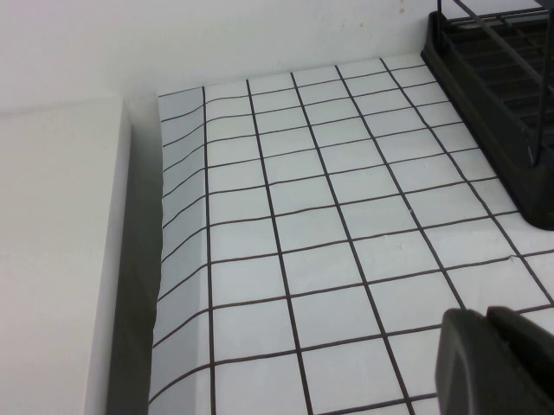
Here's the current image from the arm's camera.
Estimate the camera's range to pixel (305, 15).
54.7 centimeters

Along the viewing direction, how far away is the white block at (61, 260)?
40.3 centimeters

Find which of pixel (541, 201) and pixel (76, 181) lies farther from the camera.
Pixel (76, 181)

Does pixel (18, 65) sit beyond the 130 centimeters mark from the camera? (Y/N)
N

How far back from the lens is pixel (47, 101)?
57.2 centimeters

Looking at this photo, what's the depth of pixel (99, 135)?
54.0 centimeters

